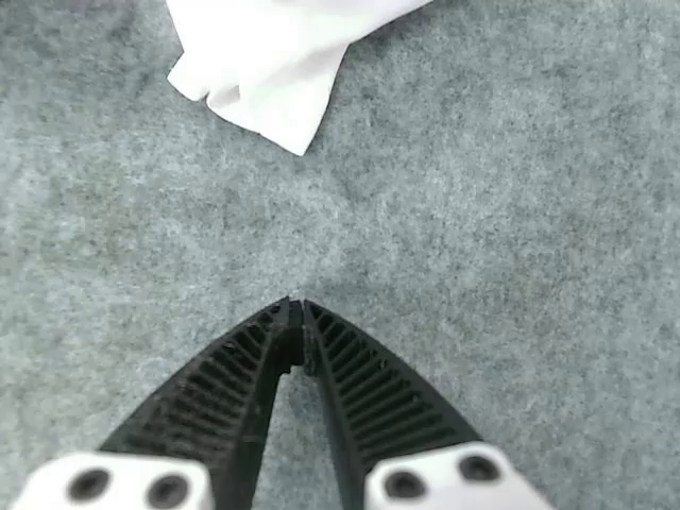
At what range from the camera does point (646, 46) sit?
0.140 m

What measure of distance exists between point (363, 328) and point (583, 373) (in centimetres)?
6.3

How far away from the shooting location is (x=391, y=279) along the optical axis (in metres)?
0.130

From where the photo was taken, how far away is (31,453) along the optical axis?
0.120m

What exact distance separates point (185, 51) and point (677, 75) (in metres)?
0.140

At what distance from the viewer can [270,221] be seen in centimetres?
12.7

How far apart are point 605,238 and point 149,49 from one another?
0.134 m

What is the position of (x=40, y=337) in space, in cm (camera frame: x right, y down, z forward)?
(-7.2, 2.2, 11.9)

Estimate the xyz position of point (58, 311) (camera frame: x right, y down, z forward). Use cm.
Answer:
(-6.8, 1.6, 12.0)

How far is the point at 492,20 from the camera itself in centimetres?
13.7

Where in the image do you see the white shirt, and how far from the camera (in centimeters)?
(266, 65), 12.1 centimeters

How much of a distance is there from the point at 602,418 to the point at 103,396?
13.4cm

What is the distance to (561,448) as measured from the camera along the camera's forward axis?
134mm

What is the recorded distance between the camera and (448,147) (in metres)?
0.133

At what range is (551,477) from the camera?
5.27 inches
